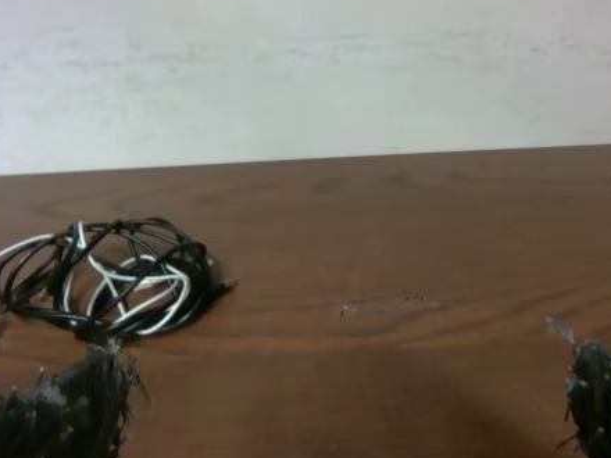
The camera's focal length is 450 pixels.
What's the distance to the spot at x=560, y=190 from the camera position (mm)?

496

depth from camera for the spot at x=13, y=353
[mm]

348

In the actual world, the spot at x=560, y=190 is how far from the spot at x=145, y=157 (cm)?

53.0

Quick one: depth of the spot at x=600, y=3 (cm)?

51.0

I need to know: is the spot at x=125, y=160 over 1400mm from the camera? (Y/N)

N.

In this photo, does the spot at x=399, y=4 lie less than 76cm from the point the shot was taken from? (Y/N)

Y.

